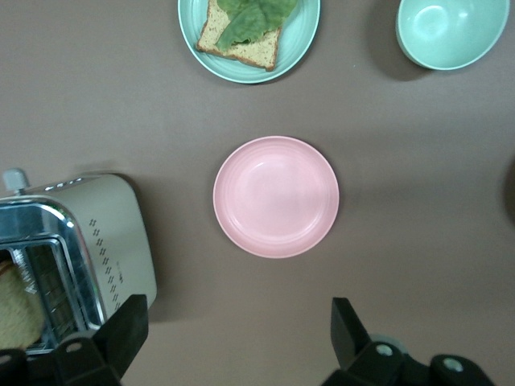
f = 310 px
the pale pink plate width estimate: 0.200 meters
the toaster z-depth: 0.363 meters
